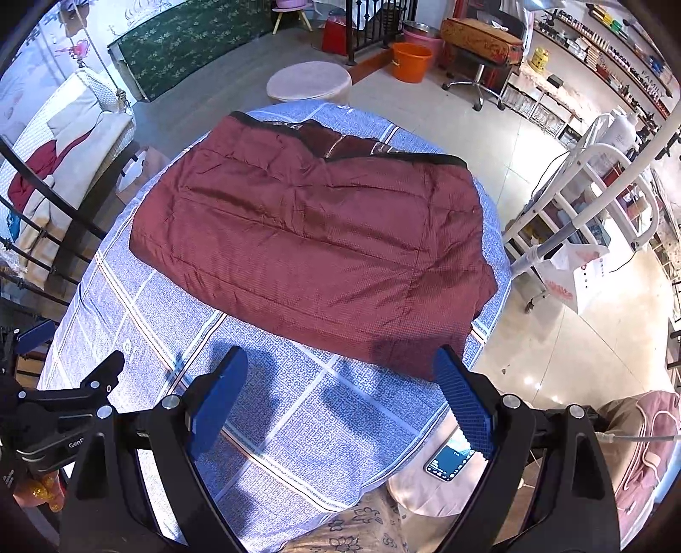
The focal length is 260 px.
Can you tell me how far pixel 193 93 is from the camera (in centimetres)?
132.0

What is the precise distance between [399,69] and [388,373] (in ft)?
6.663

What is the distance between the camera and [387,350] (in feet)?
0.837

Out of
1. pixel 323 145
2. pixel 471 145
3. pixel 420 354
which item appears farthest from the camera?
pixel 471 145

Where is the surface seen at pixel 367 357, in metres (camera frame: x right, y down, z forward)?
(0.028, 0.084, 0.264)

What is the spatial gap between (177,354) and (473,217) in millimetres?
451

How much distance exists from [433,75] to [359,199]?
219.8 centimetres

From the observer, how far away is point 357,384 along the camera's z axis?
29.8cm

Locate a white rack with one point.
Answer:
(587, 204)

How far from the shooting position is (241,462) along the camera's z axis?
10.57 inches

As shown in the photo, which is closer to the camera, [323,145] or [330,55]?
[323,145]

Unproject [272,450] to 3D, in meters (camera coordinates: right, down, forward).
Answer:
(-0.088, 0.224, 0.277)

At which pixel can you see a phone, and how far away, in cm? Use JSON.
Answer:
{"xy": [448, 459], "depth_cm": 40.8}

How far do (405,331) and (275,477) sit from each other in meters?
0.259

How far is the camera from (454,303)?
9.67 inches

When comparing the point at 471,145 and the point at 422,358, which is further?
the point at 471,145

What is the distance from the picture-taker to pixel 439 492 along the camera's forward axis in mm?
381

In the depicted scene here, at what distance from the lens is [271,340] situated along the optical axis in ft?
1.074

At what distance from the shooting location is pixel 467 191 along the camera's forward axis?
300mm
